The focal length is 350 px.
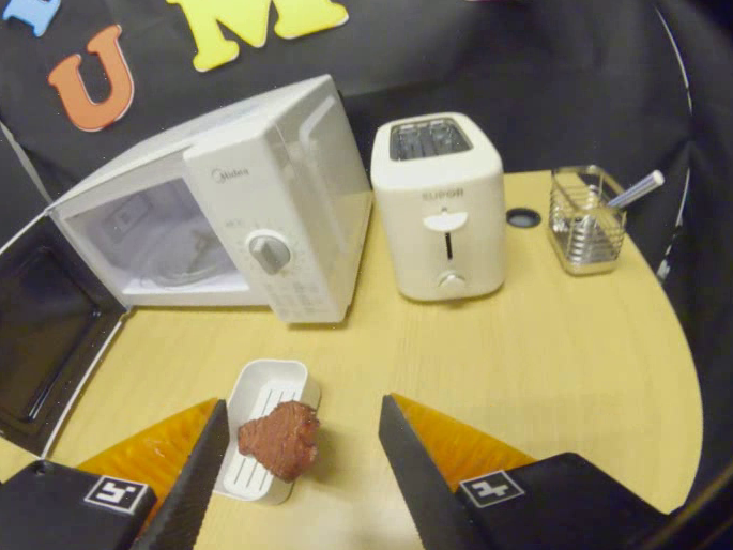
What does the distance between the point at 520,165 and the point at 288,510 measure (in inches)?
29.77

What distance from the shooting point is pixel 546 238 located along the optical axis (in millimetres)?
436

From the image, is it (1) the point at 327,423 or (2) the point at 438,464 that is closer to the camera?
(2) the point at 438,464

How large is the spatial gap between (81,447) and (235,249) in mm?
372

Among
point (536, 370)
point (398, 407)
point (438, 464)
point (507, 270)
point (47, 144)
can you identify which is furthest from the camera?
point (47, 144)

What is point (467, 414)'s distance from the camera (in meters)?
0.27

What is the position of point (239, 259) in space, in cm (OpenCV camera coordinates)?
(-12.7, -1.8, 32.9)

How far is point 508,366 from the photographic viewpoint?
30.0 centimetres

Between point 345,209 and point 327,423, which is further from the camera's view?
point 345,209

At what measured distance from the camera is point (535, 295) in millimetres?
360

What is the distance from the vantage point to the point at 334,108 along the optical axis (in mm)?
426

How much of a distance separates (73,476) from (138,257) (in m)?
0.58

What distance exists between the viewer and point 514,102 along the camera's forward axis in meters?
0.56

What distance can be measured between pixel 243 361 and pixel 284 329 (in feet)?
0.22

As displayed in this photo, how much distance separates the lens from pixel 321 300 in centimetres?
35.2

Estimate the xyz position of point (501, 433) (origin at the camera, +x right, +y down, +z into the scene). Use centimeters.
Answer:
(12.1, 14.8, 24.7)

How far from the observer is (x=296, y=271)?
0.33 m
